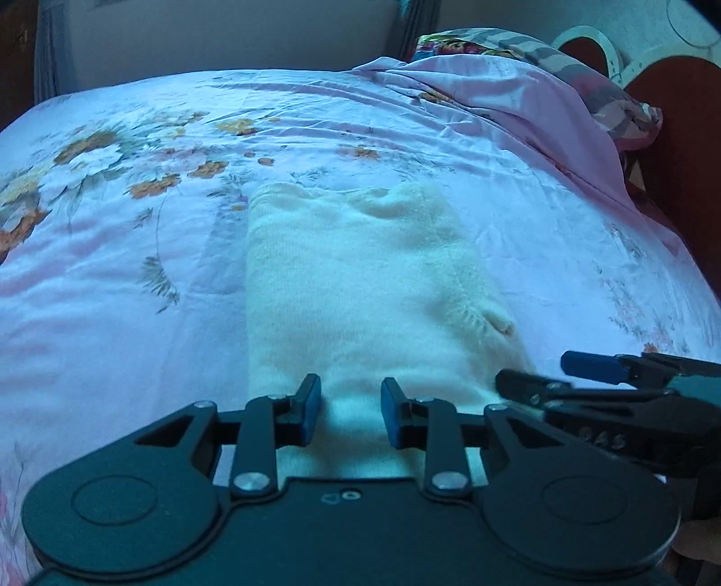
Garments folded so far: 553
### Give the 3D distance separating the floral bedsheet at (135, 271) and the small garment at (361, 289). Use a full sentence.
The direct distance between the floral bedsheet at (135, 271) and the small garment at (361, 289) works out to 173 millimetres.

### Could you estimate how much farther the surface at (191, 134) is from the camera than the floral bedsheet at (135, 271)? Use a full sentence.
The distance from the camera to the surface at (191, 134) minus the distance to the floral bedsheet at (135, 271) comes out to 191 millimetres.

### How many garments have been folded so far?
553 garments

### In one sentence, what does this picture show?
A black gripper is in front of a pale, folded piece of soft fabric lying on a bed with a flowery sheet, with a striped pillow near the headboard.

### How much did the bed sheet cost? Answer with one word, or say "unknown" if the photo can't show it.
Unknown

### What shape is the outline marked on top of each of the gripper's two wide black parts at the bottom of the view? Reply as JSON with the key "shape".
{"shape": "circle"}

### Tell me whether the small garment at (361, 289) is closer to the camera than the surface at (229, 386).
No.

